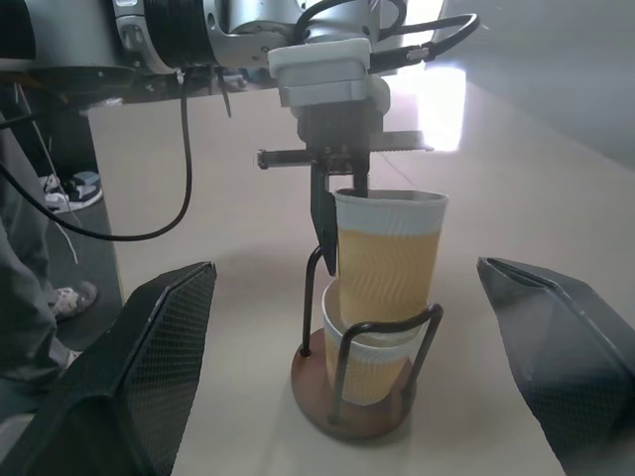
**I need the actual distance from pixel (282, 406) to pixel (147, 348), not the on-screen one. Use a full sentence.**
The segment joining pixel (282, 406) and pixel (147, 348) has a length of 27.2 centimeters.

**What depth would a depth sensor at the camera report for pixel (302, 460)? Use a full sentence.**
From the viewpoint of this photo, pixel (302, 460) is 28.1 centimeters away.

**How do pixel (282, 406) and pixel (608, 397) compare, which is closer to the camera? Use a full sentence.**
Weighing pixel (282, 406) against pixel (608, 397) for camera distance, the nearer is pixel (608, 397).

